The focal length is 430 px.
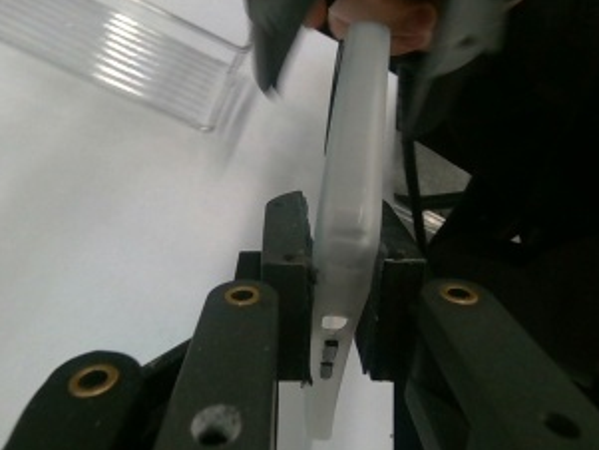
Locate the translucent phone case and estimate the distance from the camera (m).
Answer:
(351, 198), 0.082 m

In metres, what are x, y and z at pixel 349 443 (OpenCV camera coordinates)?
(0.026, 0.115, 0.228)

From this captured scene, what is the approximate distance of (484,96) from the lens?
0.306 m

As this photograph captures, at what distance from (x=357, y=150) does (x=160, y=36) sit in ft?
1.040

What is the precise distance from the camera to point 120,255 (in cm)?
22.7

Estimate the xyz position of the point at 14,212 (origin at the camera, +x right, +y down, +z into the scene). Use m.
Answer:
(-0.146, -0.007, 0.213)

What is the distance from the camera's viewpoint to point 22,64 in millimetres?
267

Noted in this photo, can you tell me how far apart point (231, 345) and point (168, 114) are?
0.272 metres

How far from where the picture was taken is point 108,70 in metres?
0.298

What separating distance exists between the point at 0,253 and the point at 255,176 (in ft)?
0.539

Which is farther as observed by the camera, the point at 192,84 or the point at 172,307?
the point at 192,84

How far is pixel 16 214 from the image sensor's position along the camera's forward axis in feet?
0.699

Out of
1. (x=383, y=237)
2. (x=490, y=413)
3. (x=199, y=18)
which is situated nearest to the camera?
(x=490, y=413)

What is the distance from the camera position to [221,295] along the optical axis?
2.89 inches

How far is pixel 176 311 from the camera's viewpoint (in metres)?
0.224

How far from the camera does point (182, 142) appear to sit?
293 mm

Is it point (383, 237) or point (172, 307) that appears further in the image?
point (172, 307)

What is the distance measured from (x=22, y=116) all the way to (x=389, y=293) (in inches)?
10.12
